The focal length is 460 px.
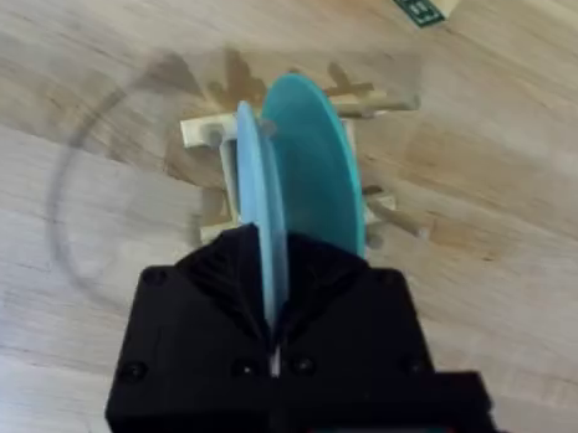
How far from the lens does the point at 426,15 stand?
0.894ft

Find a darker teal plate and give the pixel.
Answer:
[315, 153]

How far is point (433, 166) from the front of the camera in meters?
0.316

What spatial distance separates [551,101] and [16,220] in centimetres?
36.0

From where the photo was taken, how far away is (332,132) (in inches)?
7.73

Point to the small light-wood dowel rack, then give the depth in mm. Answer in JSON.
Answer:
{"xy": [219, 132], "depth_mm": 257}

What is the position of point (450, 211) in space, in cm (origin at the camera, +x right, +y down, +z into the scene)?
(11.4, -0.4, 32.8)

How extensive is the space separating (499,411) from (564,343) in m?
0.077

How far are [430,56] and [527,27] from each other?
0.073 meters

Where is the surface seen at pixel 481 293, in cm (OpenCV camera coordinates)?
(14.5, 5.8, 35.1)

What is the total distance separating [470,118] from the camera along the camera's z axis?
0.315 m

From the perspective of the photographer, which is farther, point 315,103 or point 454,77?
point 454,77

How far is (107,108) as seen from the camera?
25.6 centimetres

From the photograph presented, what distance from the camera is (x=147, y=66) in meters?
0.256

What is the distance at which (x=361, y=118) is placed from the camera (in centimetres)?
29.1

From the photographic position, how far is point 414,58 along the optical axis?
11.60 inches

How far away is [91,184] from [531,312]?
0.337m

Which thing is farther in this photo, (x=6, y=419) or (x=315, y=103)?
(x=6, y=419)

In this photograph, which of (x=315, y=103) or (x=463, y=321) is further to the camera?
(x=463, y=321)
